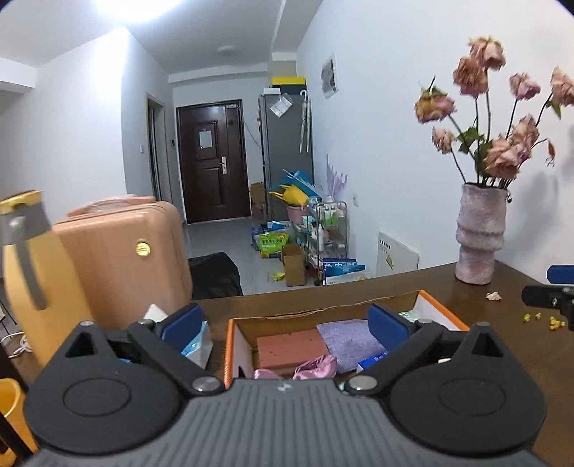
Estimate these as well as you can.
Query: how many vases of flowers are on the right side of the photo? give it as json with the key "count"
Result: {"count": 1}
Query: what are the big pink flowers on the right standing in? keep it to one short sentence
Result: the pink flowers are in a tall greyish vase.
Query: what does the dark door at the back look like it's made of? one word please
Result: wood
Query: What is the range offset of the spot at pixel x=268, y=124 behind the spot at pixel x=291, y=347? Use m.
Result: ~2.40m.
Query: In three-dimensional space, how far apart are the wooden table at pixel x=466, y=287 and the cardboard box at pixel x=237, y=345? Use m.
Result: ~0.54m.
Query: I'm checking: the cardboard box at pixel x=237, y=345 further than 0.15m from the camera?
Result: Yes.
Query: How much more remote from the camera is the wooden table at pixel x=466, y=287 than the spot at pixel x=346, y=341? Use m.
Result: ~0.16m.
